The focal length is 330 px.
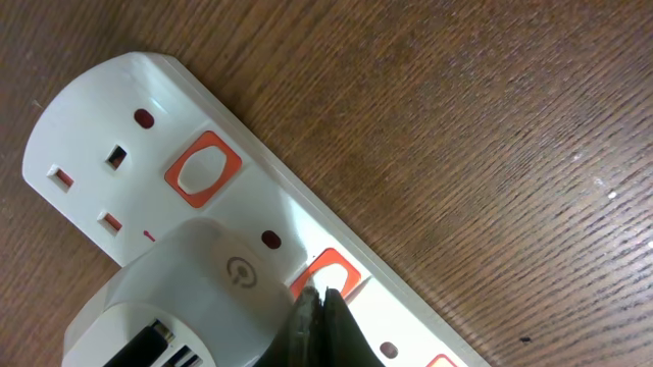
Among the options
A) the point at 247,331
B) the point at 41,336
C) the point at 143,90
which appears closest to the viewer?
the point at 247,331

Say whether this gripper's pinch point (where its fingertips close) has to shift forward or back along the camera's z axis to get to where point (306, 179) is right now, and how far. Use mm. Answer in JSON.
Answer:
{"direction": "forward", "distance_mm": 34}

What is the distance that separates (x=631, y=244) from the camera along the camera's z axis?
0.377ft

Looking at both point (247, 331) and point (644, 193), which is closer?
point (247, 331)

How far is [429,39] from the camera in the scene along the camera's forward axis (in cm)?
11.0

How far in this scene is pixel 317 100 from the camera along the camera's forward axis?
4.78 inches

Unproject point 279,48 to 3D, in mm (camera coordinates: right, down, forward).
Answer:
(-16, -48, 119)

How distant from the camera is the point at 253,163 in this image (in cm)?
10.5

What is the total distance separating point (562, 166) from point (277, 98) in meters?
0.103

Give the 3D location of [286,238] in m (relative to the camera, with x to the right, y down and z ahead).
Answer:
(-0.012, 0.018, 0.109)

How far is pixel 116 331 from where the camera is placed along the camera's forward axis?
0.275 ft

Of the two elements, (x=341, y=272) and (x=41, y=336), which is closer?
(x=341, y=272)

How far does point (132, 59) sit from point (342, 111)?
7.0 centimetres

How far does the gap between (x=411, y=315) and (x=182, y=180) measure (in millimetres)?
89

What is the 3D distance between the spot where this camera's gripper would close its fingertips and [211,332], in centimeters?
3.1

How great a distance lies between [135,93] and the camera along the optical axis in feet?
0.341

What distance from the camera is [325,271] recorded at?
0.110 m

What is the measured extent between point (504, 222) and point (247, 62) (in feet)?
0.364

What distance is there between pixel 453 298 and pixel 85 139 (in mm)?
147

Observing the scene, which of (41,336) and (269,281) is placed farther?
(41,336)

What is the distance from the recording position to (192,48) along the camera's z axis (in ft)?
0.403

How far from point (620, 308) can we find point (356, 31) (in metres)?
0.140

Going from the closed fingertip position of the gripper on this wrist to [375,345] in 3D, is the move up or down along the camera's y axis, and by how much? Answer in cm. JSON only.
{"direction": "down", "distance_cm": 2.1}

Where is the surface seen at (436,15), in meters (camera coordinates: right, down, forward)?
(0.037, -0.055, 0.108)

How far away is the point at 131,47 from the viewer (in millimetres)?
126

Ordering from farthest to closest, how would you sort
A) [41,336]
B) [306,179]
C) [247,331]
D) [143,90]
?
[41,336], [306,179], [143,90], [247,331]

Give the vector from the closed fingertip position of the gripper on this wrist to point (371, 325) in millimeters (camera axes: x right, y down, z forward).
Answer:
(17, 14, 17)
